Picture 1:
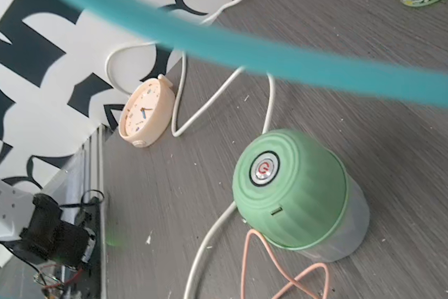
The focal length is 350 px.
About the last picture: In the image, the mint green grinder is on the right.
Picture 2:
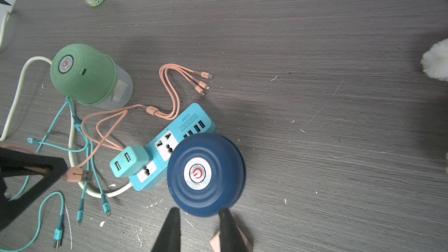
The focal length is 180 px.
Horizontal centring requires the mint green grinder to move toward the right.
